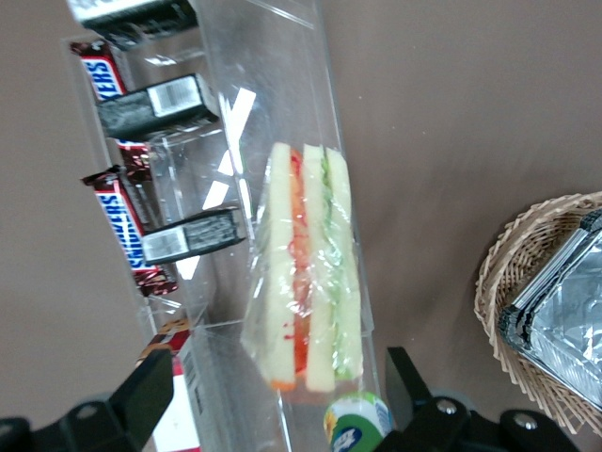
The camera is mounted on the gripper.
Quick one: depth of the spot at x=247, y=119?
I'd estimate 283 mm.

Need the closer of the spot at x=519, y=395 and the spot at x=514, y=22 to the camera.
The spot at x=514, y=22 is closest.

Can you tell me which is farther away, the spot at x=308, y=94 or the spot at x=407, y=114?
Probably the spot at x=407, y=114.

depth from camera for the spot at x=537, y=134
Close to 380 mm.

